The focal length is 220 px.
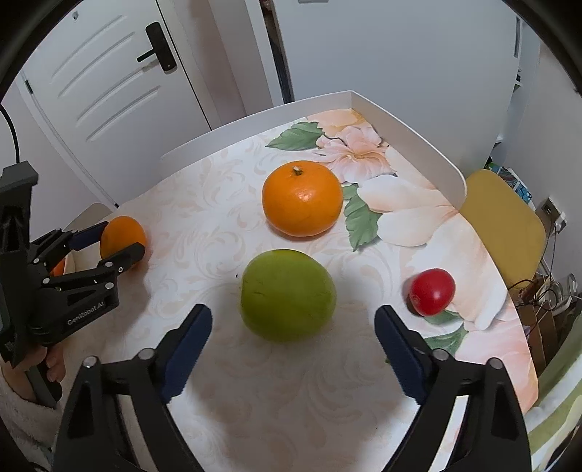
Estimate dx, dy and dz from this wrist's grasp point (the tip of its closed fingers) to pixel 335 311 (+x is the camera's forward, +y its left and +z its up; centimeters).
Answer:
(1.3, -2.8, -0.6)

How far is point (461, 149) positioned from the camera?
0.535 m

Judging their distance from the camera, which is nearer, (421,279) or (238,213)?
(421,279)

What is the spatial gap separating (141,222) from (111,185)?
1.166m

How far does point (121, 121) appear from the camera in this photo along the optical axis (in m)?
0.709

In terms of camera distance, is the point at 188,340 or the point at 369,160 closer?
the point at 188,340

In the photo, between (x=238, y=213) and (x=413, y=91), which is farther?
(x=413, y=91)

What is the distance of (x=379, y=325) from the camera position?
9.7 centimetres

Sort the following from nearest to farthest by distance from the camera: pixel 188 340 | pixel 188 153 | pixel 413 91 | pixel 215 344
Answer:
pixel 188 340
pixel 215 344
pixel 188 153
pixel 413 91

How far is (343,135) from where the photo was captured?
0.234 metres

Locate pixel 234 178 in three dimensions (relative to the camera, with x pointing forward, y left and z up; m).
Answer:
(0.228, 0.062, 0.075)

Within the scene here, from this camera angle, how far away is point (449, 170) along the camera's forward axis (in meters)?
0.144

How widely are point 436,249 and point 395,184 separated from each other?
0.070m

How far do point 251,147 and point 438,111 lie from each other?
48.1 cm

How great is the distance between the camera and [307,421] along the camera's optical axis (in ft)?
0.353

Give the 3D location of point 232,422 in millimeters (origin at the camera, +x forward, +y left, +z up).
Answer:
(112, 40, -118)

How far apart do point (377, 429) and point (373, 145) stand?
0.851 ft

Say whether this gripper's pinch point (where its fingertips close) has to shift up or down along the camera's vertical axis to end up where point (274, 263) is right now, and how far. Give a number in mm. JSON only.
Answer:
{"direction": "up", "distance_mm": 29}

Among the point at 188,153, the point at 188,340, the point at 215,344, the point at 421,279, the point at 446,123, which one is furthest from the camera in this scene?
the point at 446,123

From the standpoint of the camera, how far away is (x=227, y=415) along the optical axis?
115mm

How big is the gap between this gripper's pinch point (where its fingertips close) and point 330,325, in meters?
0.029

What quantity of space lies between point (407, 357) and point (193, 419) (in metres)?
0.149

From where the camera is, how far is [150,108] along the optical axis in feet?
2.420

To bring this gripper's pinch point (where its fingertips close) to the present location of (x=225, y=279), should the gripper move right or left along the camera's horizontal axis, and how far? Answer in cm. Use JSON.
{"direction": "left", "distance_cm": 5.3}

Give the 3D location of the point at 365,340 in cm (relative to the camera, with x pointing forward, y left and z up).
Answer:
(12.9, -4.7, -5.9)

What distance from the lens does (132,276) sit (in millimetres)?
187

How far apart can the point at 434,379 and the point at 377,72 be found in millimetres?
427
